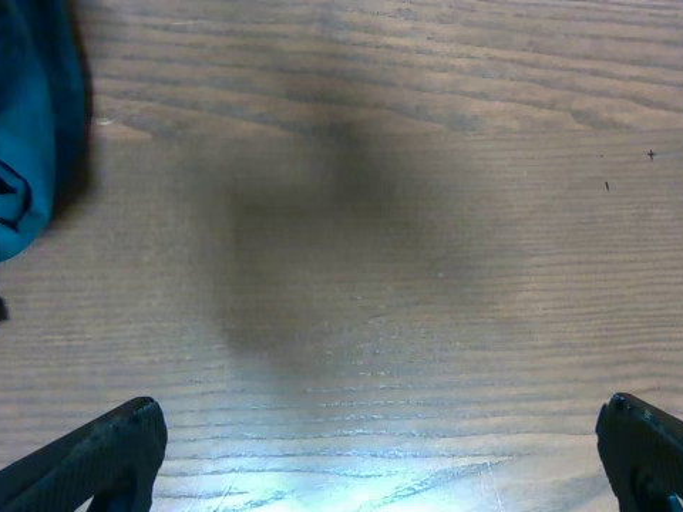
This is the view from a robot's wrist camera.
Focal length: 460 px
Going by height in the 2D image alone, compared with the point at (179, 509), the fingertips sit higher.
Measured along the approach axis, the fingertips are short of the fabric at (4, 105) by 0.122 metres.
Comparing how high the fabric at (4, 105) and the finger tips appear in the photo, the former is higher.
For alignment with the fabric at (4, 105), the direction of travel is left.
